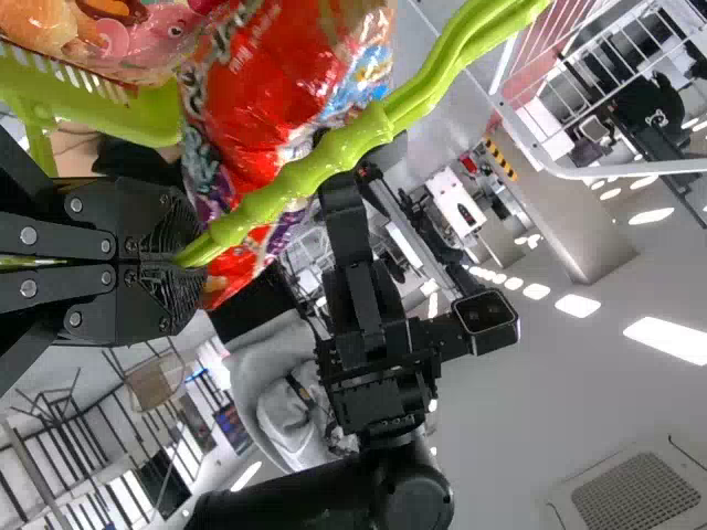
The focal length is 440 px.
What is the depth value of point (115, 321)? Point (115, 321) sits about 15.3 cm away.
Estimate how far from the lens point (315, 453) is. 147.5 cm from the camera.
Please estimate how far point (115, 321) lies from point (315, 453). I'd say 146.8 cm.
